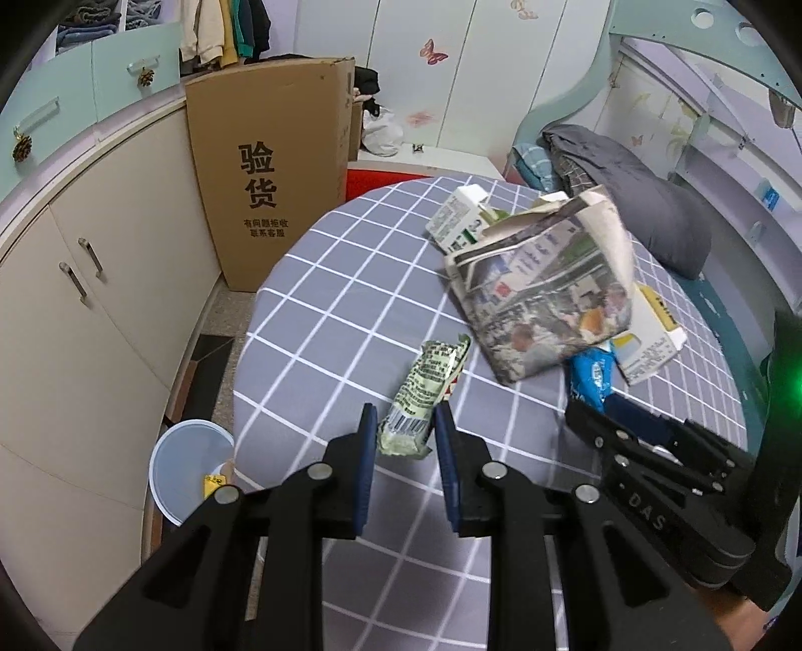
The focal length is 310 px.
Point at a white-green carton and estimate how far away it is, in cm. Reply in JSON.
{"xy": [456, 221], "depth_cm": 23.9}
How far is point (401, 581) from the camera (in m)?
0.11
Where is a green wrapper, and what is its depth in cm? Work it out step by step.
Position in the image: (426, 391)
Opposite edges: (398, 456), (443, 341)
Size in pixels = √((443 − 398)² + (456 − 341)²) = 123 px
Actual size ≈ 5.6 cm
Depth = focal length × actual size / size in pixels = 310 × 5.6 / 123 = 14.1 cm
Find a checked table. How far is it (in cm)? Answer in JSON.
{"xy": [321, 321], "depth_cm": 19.5}
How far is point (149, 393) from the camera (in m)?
0.62
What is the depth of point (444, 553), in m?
0.12
